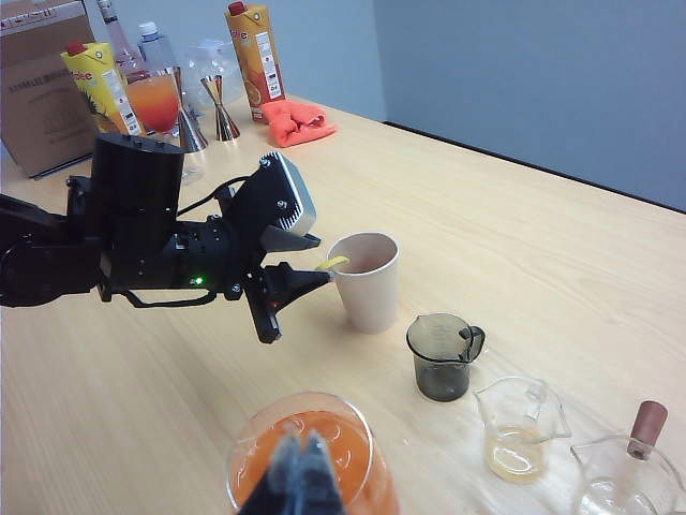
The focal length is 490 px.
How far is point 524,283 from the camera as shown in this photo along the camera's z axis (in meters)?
0.565

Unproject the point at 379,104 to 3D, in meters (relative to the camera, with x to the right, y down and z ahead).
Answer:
(0.167, -0.821, 2.651)

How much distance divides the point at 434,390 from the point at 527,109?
70.36 inches

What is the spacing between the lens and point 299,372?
1.672ft

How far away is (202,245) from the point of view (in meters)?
0.386

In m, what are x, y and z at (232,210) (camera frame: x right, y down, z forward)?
(-0.100, -0.038, 0.414)

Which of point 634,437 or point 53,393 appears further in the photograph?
point 53,393

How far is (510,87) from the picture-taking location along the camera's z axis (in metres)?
1.973

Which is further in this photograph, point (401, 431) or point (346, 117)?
point (346, 117)

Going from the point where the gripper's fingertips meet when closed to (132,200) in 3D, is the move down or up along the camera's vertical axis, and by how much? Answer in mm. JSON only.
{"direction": "up", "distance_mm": 76}

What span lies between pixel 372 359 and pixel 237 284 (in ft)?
0.580

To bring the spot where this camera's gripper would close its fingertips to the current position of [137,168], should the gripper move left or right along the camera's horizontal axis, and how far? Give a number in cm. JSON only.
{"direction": "left", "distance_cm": 13.4}

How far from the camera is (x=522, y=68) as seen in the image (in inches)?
74.23

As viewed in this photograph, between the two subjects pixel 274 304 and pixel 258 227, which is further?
pixel 274 304

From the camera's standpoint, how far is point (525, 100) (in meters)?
1.947

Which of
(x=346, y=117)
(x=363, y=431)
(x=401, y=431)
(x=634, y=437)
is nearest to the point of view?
(x=363, y=431)

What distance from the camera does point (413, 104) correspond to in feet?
8.159

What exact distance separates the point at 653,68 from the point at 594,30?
227mm

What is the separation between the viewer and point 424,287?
0.586m

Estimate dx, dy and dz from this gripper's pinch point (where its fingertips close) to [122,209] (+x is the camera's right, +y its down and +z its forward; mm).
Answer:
(-148, -69, 244)

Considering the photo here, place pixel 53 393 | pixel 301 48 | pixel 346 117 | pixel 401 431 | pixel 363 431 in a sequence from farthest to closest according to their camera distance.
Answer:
pixel 301 48
pixel 346 117
pixel 53 393
pixel 401 431
pixel 363 431

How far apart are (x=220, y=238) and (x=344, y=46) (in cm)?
220.0

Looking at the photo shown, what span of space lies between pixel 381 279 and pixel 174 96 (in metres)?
0.741

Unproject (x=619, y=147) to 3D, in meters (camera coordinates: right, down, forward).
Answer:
(0.960, -0.385, 1.744)

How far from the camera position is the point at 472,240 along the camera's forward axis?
646 millimetres

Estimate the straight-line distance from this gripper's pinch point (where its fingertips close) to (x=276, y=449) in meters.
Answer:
0.152

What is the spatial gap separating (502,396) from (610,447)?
0.093m
